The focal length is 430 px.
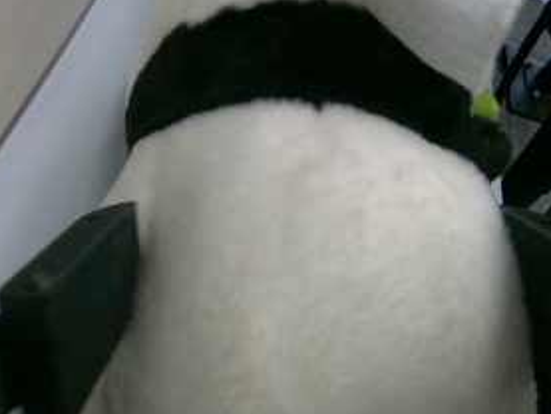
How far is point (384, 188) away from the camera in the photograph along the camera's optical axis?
0.10m

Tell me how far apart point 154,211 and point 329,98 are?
0.05 m

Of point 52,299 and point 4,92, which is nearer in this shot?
point 52,299

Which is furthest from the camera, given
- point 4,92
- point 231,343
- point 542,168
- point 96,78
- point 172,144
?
point 542,168

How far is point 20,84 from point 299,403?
21.8 cm

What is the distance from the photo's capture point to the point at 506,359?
0.07m

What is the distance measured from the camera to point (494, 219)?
0.284 feet

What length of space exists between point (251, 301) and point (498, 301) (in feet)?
0.15

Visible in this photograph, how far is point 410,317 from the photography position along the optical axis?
0.232 feet

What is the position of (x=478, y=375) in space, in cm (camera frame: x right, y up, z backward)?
(3.3, -2.7, -7.1)

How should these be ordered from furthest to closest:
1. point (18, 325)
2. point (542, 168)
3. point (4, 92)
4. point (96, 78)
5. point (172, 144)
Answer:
point (542, 168)
point (96, 78)
point (4, 92)
point (172, 144)
point (18, 325)

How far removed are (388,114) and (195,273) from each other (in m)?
0.06

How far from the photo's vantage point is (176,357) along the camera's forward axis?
0.273ft

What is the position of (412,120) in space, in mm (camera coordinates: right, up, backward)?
(34, 22, -107)

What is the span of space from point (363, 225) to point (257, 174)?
0.109 ft

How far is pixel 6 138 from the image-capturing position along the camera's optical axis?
22.4 cm

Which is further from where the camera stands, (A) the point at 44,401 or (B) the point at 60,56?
(B) the point at 60,56

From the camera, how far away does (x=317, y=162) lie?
0.10m

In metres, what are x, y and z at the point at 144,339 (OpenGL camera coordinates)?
(-0.026, -0.027, -0.088)

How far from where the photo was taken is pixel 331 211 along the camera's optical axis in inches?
3.66

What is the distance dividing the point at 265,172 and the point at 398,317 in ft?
0.15

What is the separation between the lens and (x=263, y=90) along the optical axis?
0.365 feet

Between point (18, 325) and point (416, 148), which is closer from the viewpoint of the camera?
point (18, 325)
